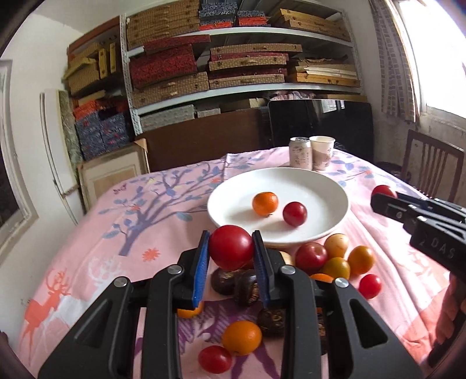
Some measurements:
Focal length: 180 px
Operator: For my lab report, what is the width of the small red cherry tomato at 295,212 in cm? Round it.
Robot: About 4 centimetres.
Operator: The small red cherry tomato at 295,212 is how far from the camera in cm? Round it.
Robot: Its depth is about 25 centimetres.
Operator: Looking at this photo, is the round red tomato at 371,283 or the white plate farther from where the picture was taken?
Robot: The white plate is farther.
